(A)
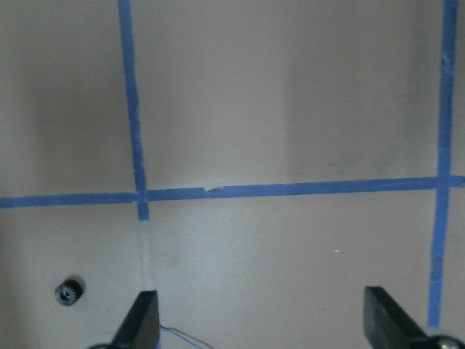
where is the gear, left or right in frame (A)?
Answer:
left
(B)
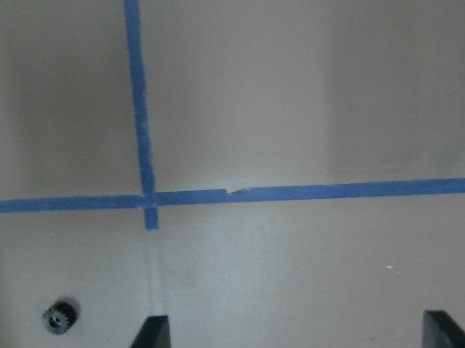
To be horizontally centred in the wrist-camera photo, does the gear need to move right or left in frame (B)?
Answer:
right
